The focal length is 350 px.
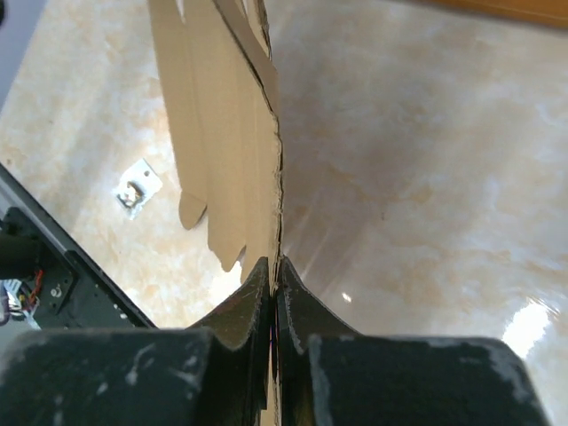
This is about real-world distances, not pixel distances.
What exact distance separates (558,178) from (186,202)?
348mm

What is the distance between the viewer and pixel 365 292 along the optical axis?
311 mm

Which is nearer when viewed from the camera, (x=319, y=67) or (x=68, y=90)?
(x=319, y=67)

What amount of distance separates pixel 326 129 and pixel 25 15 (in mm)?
608

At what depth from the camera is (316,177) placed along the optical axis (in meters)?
0.34

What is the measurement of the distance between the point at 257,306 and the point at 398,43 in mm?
311

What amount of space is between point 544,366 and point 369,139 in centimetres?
22.3

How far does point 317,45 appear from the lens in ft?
1.16

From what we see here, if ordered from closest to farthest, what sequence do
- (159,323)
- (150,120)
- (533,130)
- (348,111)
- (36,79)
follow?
(533,130)
(348,111)
(159,323)
(150,120)
(36,79)

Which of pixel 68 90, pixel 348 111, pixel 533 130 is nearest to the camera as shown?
pixel 533 130

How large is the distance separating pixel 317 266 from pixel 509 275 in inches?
6.19

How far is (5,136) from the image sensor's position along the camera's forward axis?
0.59 m

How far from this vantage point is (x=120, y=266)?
1.455 ft

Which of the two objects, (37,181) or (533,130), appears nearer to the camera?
(533,130)

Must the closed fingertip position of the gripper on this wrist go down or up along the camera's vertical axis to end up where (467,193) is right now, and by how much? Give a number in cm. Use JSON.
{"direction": "up", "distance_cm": 3.9}

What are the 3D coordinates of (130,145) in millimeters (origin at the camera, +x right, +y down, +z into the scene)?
(-203, -93, 456)

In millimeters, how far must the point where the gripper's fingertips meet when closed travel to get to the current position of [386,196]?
191

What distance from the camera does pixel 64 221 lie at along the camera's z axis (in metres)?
0.50

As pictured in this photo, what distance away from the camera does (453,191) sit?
28.8 centimetres

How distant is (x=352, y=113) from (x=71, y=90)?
443 millimetres

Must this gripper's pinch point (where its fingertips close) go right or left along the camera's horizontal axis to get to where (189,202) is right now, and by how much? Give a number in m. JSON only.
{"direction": "left", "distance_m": 0.104}

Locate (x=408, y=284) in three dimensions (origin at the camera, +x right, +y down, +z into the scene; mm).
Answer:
(106, 58, 296)

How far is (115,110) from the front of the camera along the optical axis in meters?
0.47

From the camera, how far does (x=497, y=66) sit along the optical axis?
11.07 inches

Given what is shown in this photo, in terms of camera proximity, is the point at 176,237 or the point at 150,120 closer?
the point at 176,237

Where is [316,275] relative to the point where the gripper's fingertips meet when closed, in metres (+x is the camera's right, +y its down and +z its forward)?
(0.035, 0.037, 0.182)

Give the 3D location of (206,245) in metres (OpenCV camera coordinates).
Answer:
(-0.087, 0.033, 0.389)
